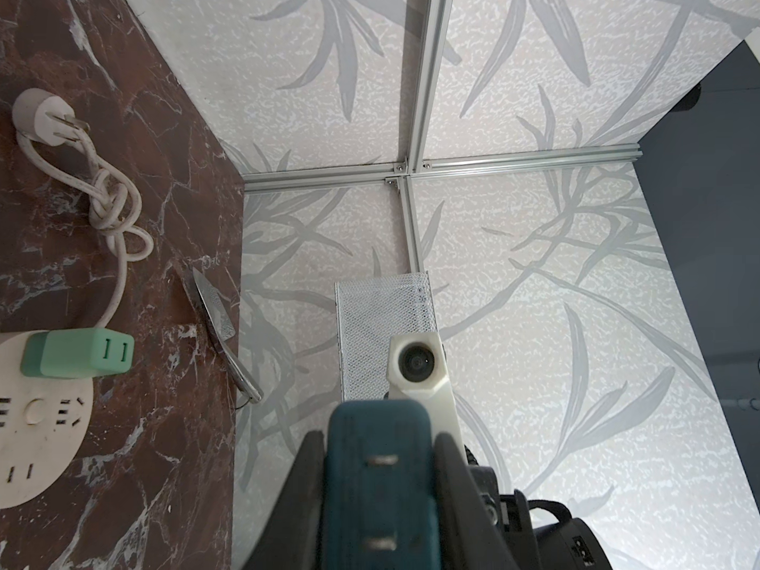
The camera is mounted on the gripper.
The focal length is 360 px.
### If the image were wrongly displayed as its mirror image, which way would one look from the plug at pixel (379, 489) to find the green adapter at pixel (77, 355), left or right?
right

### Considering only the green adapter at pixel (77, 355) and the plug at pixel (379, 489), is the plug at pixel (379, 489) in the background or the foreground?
the foreground

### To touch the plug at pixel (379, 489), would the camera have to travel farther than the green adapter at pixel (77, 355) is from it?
no

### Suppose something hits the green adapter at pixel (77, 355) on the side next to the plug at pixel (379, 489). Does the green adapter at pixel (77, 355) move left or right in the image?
left

